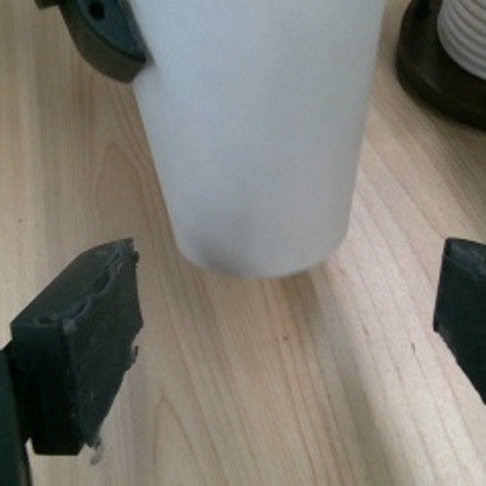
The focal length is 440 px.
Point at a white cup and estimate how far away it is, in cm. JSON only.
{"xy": [254, 79], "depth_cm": 9.4}
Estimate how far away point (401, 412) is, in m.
0.152
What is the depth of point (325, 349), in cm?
16.4
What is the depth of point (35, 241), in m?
0.202
